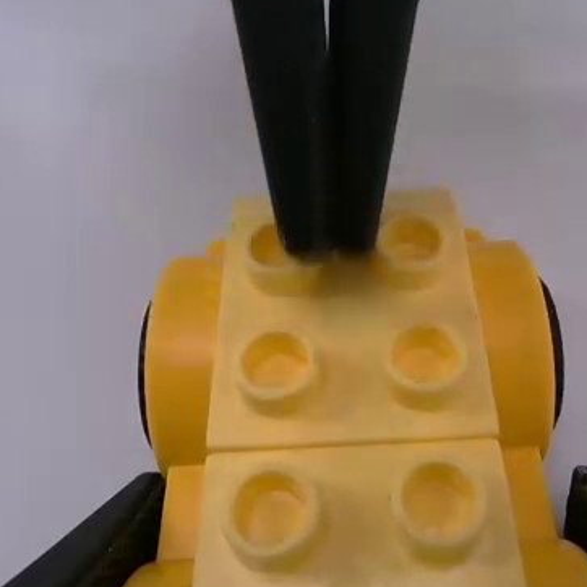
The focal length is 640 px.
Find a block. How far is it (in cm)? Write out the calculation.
Pixel: (346, 550)
Edges: (198, 548), (516, 548)
Size in the image = 516 - 198 = 318 px
Physical size ≈ 3.1 cm
Distance from the camera = focal length × physical size / size in the image = 640 × 3.1 / 318 = 6.2 cm
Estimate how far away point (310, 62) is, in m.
0.059
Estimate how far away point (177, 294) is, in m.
0.088
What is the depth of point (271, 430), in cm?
6.6
